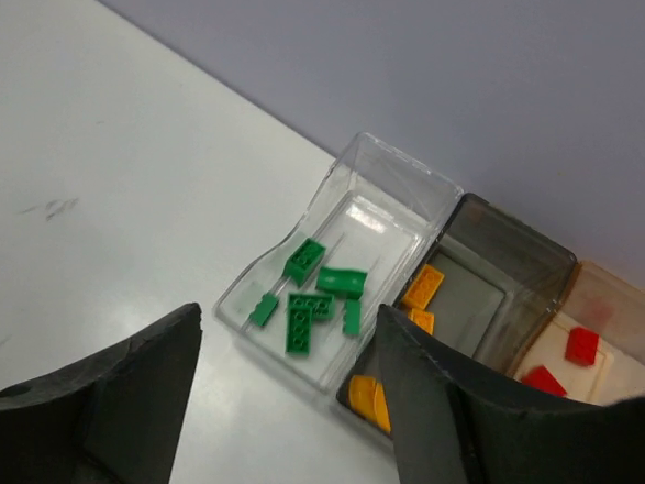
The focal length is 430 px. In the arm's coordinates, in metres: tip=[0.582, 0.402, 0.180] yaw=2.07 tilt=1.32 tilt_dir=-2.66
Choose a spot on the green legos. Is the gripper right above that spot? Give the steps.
Green legos: pixel (315, 297)
Where the gripper would land: (279, 387)
Gap right in the picture: about 0.023 m
Gap up in the picture: about 0.058 m
Picture right, in the arm's axes = (cos(yaw), sin(yaw)) = (cos(2.07), sin(2.07)) = (-0.479, 0.878)
Picture up, in the arm's axes = (-sin(yaw), cos(yaw)) = (-0.878, -0.479)
Move = gap right * picture right + gap up * picture up = 0.023 * (-0.479, 0.878) + 0.058 * (-0.878, -0.479) = (-0.062, -0.008) m
New position = tip + move = (0.582, 0.402) + (-0.062, -0.008) = (0.520, 0.394) m
Distance to move = sqrt((-0.062)^2 + (-0.008)^2) = 0.063 m
Lined up (within 0.02 m)? 0.063 >= 0.02, so no
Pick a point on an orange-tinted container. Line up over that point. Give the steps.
Orange-tinted container: pixel (601, 287)
Where the gripper would land: (279, 387)
Gap right in the picture: about 0.201 m
Gap up in the picture: about 0.055 m
Picture right, in the arm's axes = (cos(yaw), sin(yaw)) = (cos(2.07), sin(2.07)) = (-0.479, 0.878)
Picture up, in the arm's axes = (-sin(yaw), cos(yaw)) = (-0.878, -0.479)
Move = gap right * picture right + gap up * picture up = 0.201 * (-0.479, 0.878) + 0.055 * (-0.878, -0.479) = (-0.145, 0.150) m
New position = tip + move = (0.582, 0.402) + (-0.145, 0.150) = (0.437, 0.552) m
Distance to move = sqrt((-0.145)^2 + 0.150^2) = 0.209 m
Lined up to begin with (within 0.02 m)? 0.209 >= 0.02, so no
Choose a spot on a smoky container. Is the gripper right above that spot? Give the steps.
Smoky container: pixel (513, 237)
Where the gripper would land: (279, 387)
Gap right in the picture: about 0.150 m
Gap up in the picture: about 0.090 m
Picture right, in the arm's axes = (cos(yaw), sin(yaw)) = (cos(2.07), sin(2.07)) = (-0.479, 0.878)
Picture up, in the arm's axes = (-sin(yaw), cos(yaw)) = (-0.878, -0.479)
Move = gap right * picture right + gap up * picture up = 0.150 * (-0.479, 0.878) + 0.090 * (-0.878, -0.479) = (-0.151, 0.089) m
New position = tip + move = (0.582, 0.402) + (-0.151, 0.089) = (0.431, 0.491) m
Distance to move = sqrt((-0.151)^2 + 0.089^2) = 0.175 m
Lined up (within 0.02 m)? 0.175 >= 0.02, so no
